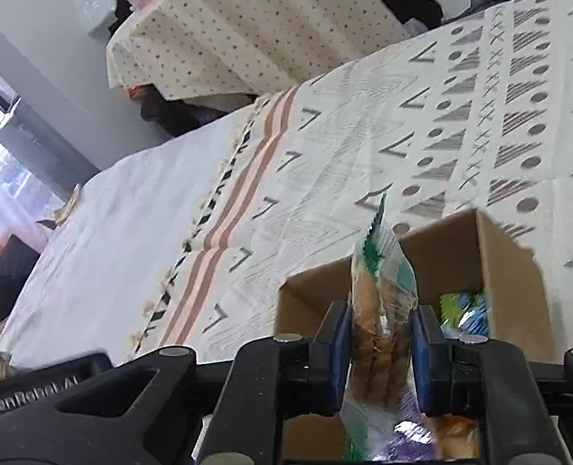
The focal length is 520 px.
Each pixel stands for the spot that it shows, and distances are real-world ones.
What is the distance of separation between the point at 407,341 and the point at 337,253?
378mm

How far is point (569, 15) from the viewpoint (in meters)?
0.48

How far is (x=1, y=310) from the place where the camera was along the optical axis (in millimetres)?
2149

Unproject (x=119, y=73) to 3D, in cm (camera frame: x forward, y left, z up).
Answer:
(106.3, 37.2, 33.4)

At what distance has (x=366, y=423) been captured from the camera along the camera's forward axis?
0.13m

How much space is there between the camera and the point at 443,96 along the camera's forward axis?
570 mm

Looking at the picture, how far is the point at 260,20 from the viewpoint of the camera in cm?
91.2

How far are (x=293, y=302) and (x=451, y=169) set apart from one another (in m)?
0.22

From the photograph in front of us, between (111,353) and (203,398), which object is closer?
(203,398)

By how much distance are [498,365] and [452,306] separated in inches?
9.87

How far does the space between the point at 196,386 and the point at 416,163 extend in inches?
18.10

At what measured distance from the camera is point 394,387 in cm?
12.8

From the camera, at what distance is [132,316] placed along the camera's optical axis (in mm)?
742

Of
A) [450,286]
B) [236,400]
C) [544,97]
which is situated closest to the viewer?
[236,400]

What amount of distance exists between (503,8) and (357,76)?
233 mm

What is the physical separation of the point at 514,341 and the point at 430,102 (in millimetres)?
411

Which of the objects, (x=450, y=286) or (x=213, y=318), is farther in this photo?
(x=213, y=318)

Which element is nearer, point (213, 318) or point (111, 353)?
point (213, 318)

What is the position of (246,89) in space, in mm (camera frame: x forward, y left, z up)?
(1043, 86, 289)

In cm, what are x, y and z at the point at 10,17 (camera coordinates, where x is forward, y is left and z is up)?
(148.7, 96.9, 68.5)

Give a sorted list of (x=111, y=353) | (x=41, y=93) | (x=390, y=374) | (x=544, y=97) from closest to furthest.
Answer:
(x=390, y=374), (x=544, y=97), (x=111, y=353), (x=41, y=93)

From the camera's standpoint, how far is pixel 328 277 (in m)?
0.34

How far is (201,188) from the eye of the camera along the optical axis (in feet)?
2.80
